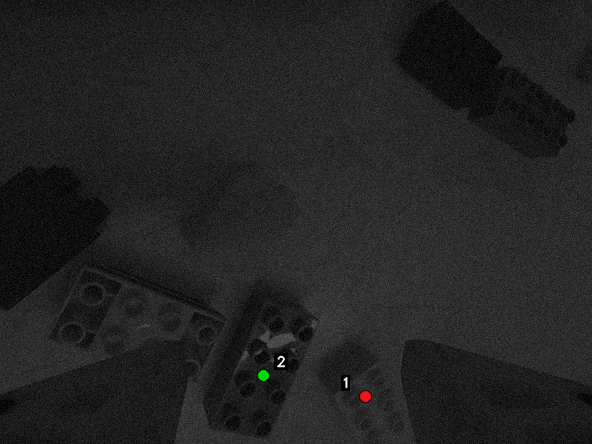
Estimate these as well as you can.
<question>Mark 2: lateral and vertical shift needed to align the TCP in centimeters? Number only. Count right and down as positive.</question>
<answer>-1.4, 6.7</answer>
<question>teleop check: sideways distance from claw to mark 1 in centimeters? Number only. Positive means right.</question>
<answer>4.0</answer>
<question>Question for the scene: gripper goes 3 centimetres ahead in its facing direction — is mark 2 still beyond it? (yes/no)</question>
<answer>Yes</answer>
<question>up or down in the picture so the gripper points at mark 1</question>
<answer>down</answer>
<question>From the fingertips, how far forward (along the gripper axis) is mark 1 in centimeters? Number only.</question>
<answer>6.5</answer>
